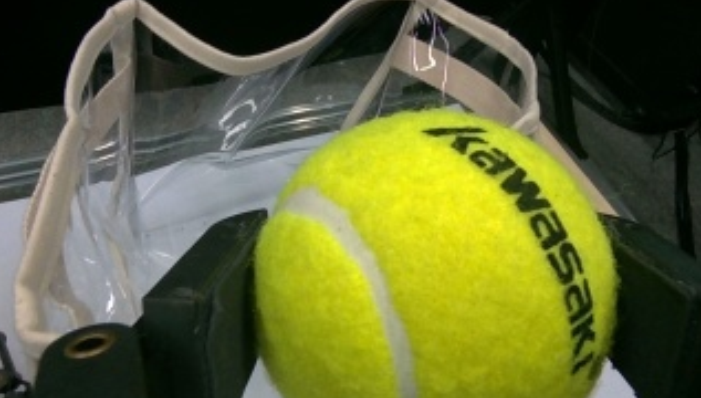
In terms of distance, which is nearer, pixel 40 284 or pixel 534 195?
pixel 534 195

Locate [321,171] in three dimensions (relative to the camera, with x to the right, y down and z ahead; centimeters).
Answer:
(-0.4, -0.4, 6.4)

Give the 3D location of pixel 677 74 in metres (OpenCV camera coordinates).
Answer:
(0.957, -0.366, 1.344)

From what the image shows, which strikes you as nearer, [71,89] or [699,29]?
[71,89]

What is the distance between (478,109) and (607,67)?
55.40 inches

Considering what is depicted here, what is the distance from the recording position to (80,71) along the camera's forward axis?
21.4 centimetres

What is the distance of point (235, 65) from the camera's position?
0.824ft

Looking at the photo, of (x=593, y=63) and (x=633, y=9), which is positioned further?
(x=593, y=63)

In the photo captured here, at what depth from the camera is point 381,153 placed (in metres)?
0.06

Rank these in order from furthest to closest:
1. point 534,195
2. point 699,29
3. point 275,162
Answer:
point 699,29, point 275,162, point 534,195

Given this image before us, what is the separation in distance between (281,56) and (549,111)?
1.43 metres

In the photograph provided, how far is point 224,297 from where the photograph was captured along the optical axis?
0.07 meters

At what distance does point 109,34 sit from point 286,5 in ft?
3.79

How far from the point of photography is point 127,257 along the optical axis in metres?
0.37

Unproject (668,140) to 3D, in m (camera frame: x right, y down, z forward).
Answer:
(1.020, -0.188, 1.470)

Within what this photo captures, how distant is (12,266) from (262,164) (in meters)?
0.20

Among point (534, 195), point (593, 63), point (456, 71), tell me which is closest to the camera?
point (534, 195)

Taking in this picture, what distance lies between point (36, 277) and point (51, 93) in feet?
4.59

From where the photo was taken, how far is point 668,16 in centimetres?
127.2

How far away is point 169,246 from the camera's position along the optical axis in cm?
39.8

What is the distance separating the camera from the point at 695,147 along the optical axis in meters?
1.45

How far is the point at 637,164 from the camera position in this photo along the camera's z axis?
1396 mm
